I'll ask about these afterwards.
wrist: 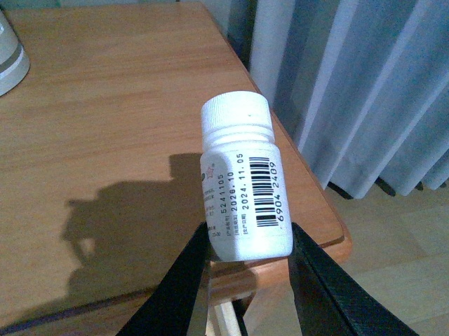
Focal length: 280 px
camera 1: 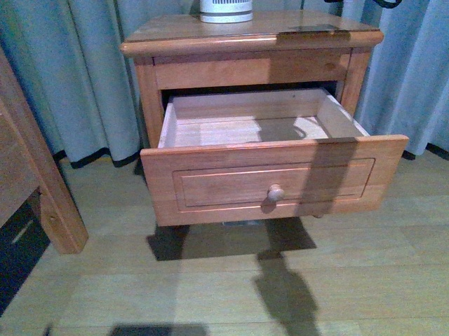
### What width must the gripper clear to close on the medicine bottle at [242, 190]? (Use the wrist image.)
roughly 1.1 inches

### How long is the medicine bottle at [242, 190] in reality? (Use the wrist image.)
roughly 2.2 inches

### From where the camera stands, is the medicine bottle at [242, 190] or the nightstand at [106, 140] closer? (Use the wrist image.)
the medicine bottle

